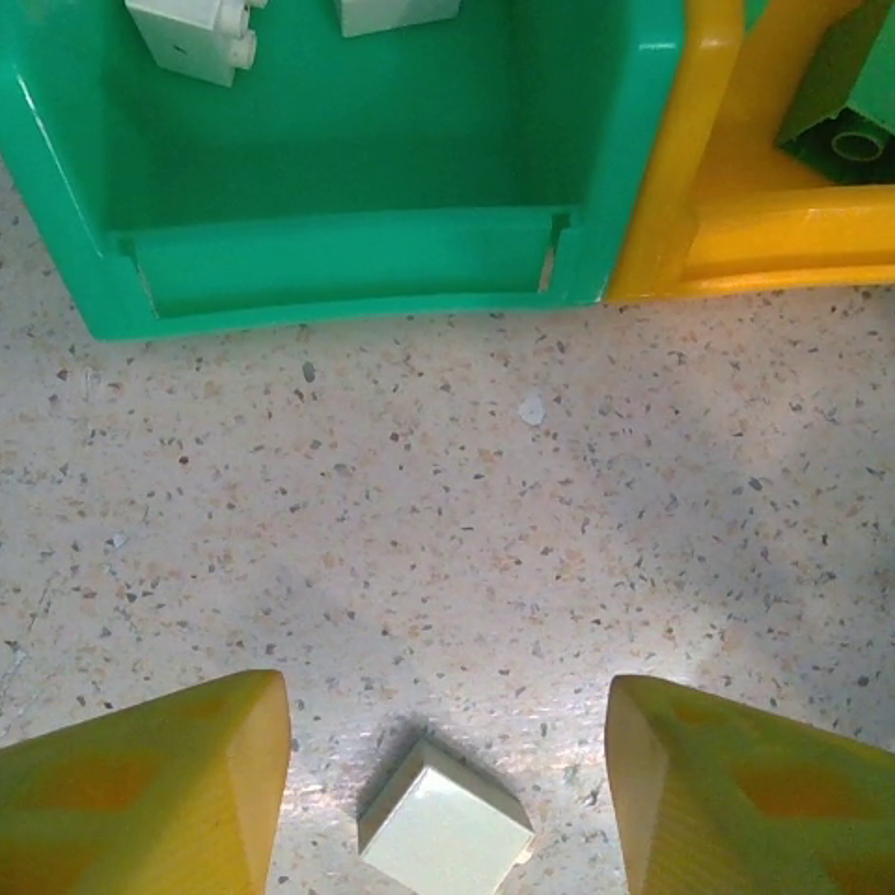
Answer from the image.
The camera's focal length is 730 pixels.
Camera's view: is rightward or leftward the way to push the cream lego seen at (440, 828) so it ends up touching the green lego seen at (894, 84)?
rightward
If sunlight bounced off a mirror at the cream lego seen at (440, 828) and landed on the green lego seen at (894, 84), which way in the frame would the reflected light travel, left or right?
right
